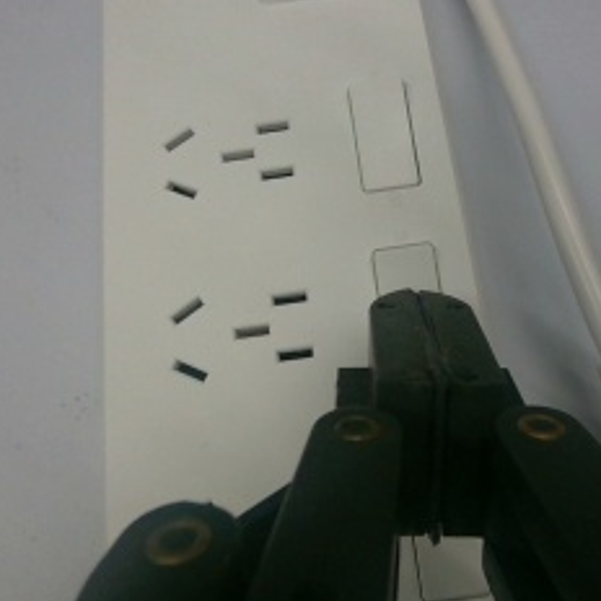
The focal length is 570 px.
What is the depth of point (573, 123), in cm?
15.9
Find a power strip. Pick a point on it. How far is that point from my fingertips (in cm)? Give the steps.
Where the fingertips would meet: at (411, 337), depth ≈ 11.2 cm
Power strip: at (286, 213), depth ≈ 13.1 cm
Forward = object depth - fingertip depth = 13.1 - 11.2 = 1.9 cm
Right of the fingertips ≈ -2.7 cm
Down from the fingertips ≈ -2.8 cm
Straight-line distance = √(forward² + right² + down²) = √(1.9² + (-2.7)² + (-2.8)²) = 4.3 cm
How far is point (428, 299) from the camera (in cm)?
9.6
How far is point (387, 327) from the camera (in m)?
0.088
